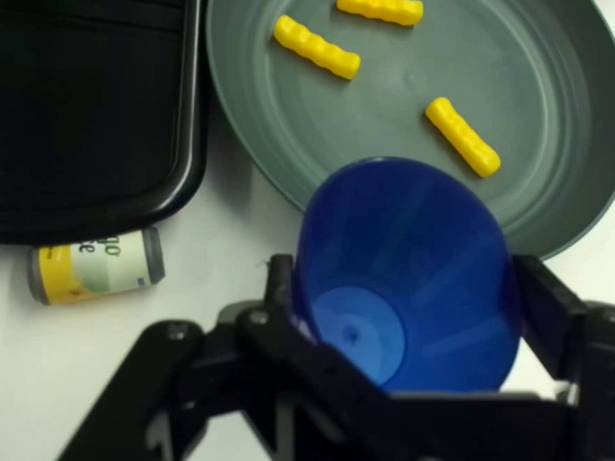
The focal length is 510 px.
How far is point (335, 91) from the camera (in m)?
0.293
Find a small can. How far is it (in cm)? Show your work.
Location: (97, 266)
Edge pixels: (90, 241), (100, 296)
Span in the image = sqrt((100 - 90)^2 + (296 - 241)^2) = 56 px
Actual span ≈ 2.4 cm
Depth = focal length * actual span / span in the image = 510 * 2.4 / 56 = 21.9 cm
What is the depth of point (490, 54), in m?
0.329
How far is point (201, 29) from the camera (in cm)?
26.5
